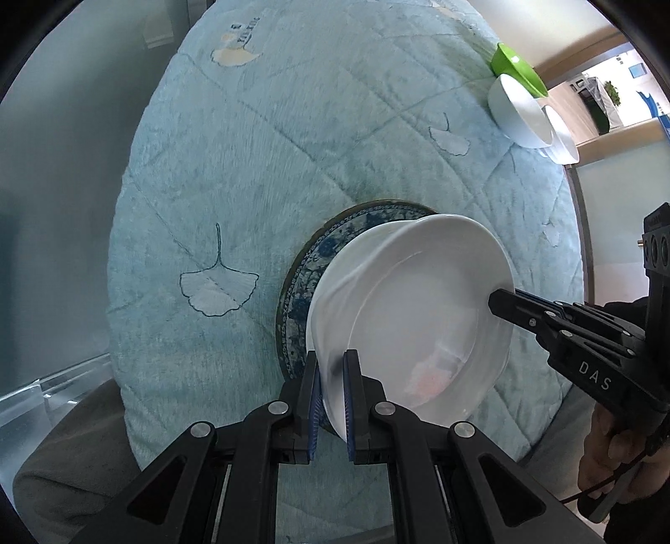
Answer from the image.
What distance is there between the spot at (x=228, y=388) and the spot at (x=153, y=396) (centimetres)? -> roughly 5.7 centimetres
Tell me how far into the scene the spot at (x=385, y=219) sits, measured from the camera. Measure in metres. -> I'd estimate 0.167 metres.
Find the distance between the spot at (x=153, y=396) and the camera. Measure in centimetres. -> 13.1 centimetres.
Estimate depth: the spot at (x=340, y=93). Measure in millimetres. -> Roughly 175 millimetres.
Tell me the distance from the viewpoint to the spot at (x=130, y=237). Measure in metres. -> That's 0.131 metres.
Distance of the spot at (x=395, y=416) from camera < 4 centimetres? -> no
